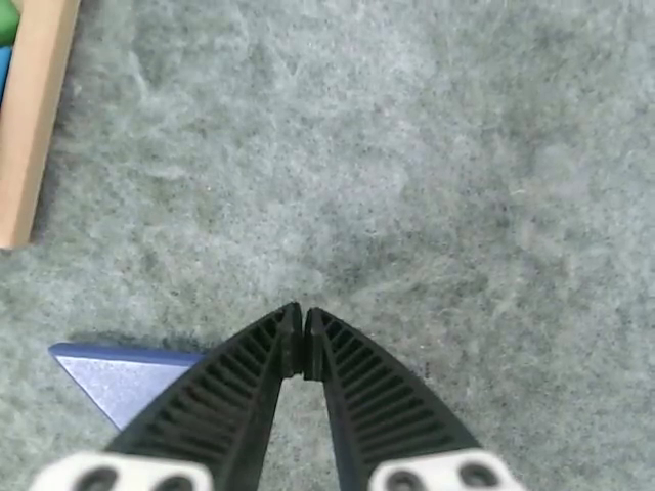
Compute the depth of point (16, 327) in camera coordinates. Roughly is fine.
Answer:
I'd say 5in.
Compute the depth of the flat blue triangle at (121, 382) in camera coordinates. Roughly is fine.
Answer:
I'd say 5in.
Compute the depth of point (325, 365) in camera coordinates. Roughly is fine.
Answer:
I'd say 4in.
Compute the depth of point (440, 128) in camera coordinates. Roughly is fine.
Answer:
I'd say 6in.
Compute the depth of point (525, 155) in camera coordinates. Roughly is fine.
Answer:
I'd say 6in.
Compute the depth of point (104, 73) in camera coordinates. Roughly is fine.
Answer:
I'd say 5in.
